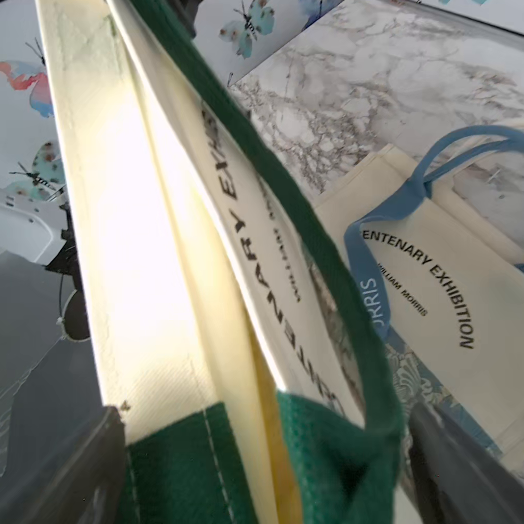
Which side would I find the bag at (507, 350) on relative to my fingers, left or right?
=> Going by the photo, right.
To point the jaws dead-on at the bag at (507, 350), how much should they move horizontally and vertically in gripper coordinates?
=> It's 0.261 m right and 0.183 m down.
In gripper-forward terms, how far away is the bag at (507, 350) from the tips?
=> Close to 0.217 m.
